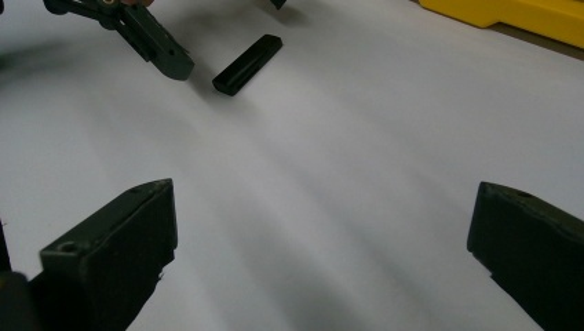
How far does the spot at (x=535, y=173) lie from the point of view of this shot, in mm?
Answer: The camera is 142 millimeters from the spot at (x=535, y=173).
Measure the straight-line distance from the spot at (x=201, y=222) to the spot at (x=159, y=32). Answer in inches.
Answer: My estimate is 4.1 inches.
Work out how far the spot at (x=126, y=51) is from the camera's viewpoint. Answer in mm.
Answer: Around 258 millimeters.
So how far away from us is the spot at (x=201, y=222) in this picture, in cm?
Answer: About 15.7 centimeters.
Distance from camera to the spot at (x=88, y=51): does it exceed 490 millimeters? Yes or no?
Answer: no
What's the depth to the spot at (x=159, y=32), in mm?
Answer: Close to 159 millimeters.
